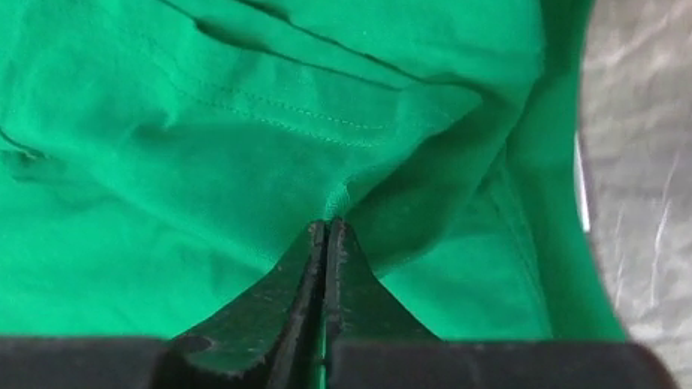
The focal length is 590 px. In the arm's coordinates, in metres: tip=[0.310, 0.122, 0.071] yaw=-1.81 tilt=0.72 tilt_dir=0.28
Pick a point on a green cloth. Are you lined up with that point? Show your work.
Green cloth: pixel (323, 18)
Where the gripper would land if lowered vertically: (388, 190)
Gap right in the image ≈ -0.028 m
Gap up in the image ≈ 0.052 m
Image right, in the arm's axes = (cos(yaw), sin(yaw)) = (cos(-1.81), sin(-1.81)) = (-0.237, -0.972)
Image up, in the arm's axes = (-sin(yaw), cos(yaw)) = (0.972, -0.237)
Move = gap right * image right + gap up * image up = -0.028 * (-0.237, -0.972) + 0.052 * (0.972, -0.237) = (0.057, 0.015) m
Target = tip + move = (0.310, 0.122) + (0.057, 0.015) = (0.367, 0.137) m
Distance to move = sqrt(0.057^2 + 0.015^2) = 0.059 m
Lined up (within 0.02 m)? 0.059 >= 0.02, so no
